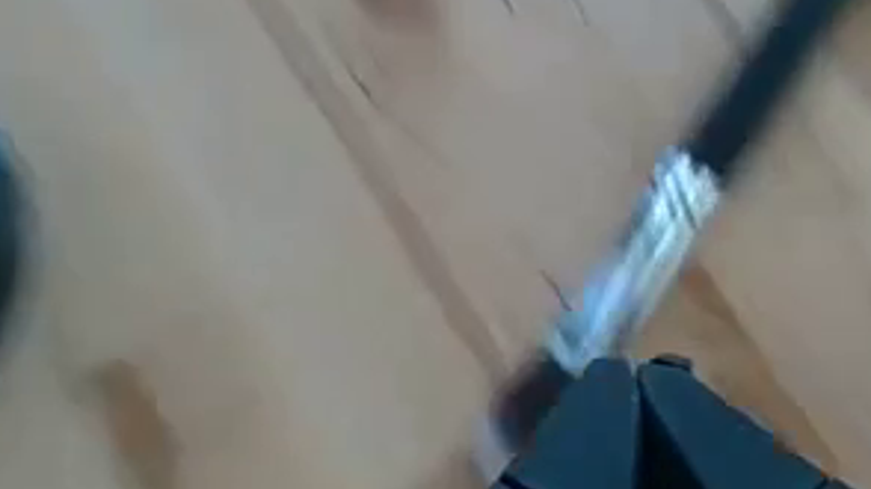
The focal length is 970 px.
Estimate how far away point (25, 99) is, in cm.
23.8
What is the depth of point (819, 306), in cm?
18.4
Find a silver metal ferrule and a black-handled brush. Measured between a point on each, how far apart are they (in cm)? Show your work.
Silver metal ferrule: at (632, 277), depth ≈ 18.5 cm
Black-handled brush: at (697, 167), depth ≈ 18.5 cm
Gap across the image ≈ 2.4 cm
Depth gap = 18.5 - 18.5 = 0.0 cm
Total distance = √(gap across the image² + depth gap²) = √(2.4² + 0.0²) = 2.4 cm
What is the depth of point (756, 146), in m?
0.189
